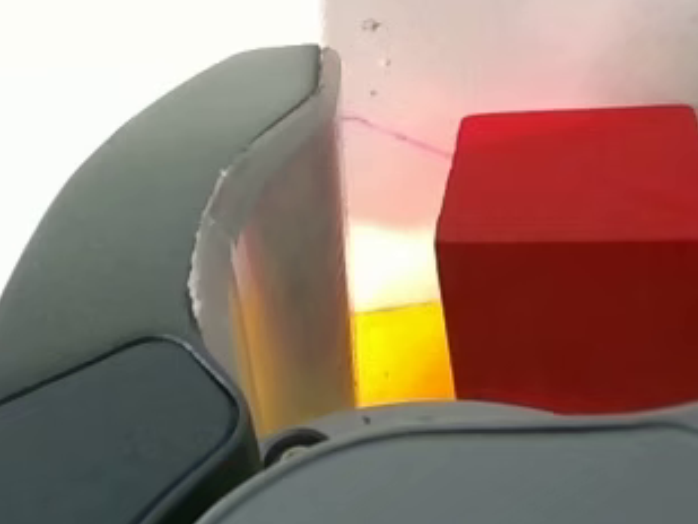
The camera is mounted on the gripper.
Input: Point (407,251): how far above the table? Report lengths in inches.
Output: It's 0.0 in up.
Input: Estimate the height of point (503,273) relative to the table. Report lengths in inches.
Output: It's 1.6 in up.
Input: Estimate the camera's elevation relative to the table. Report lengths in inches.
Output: The camera is at 5.7 in.
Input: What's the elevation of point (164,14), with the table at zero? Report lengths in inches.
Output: It's 0.0 in up.
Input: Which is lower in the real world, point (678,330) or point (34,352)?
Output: It's point (678,330).
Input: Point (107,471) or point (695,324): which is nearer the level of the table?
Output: It's point (695,324).
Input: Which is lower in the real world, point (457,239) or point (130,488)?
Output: It's point (457,239).
